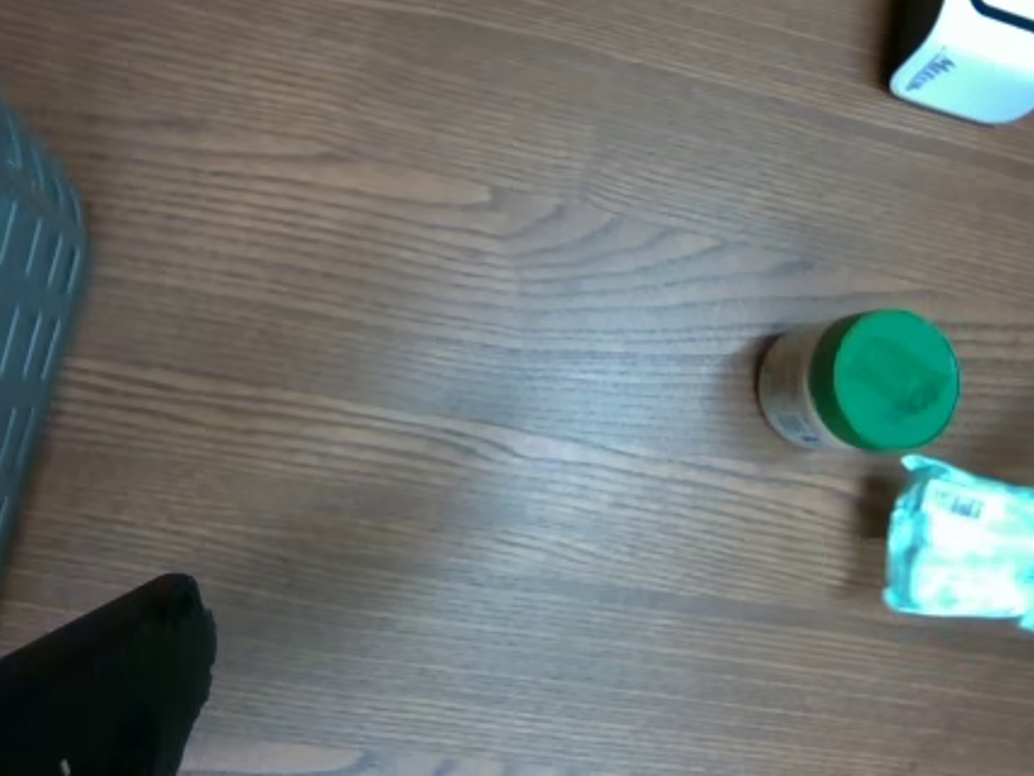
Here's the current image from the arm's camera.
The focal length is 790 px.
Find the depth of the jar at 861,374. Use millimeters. Estimated at 352mm.
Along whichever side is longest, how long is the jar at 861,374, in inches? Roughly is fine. It's 4in long.
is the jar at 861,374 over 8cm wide Nope.
